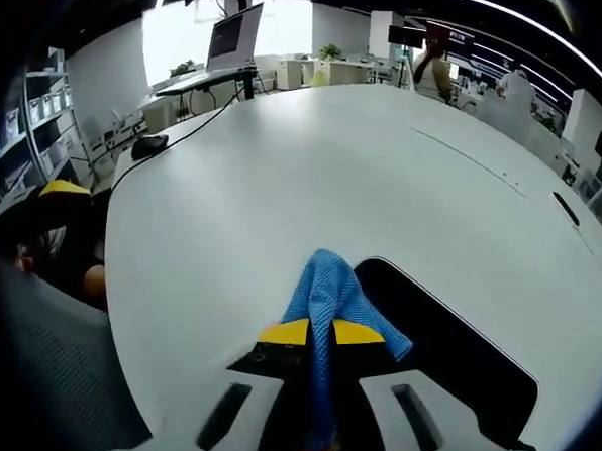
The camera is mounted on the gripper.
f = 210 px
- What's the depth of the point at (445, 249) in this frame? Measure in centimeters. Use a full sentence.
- The camera sees the point at (445, 249) at a depth of 16.9 centimeters.
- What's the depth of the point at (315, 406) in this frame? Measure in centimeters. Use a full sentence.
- The camera sees the point at (315, 406) at a depth of 7.3 centimeters.
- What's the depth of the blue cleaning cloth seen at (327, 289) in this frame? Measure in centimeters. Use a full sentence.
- The camera sees the blue cleaning cloth seen at (327, 289) at a depth of 11.9 centimeters.
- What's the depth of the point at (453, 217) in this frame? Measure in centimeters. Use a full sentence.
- The camera sees the point at (453, 217) at a depth of 19.8 centimeters.
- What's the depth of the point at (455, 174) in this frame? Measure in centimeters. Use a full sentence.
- The camera sees the point at (455, 174) at a depth of 26.3 centimeters.
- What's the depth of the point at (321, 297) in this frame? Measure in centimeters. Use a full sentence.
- The camera sees the point at (321, 297) at a depth of 11.5 centimeters.
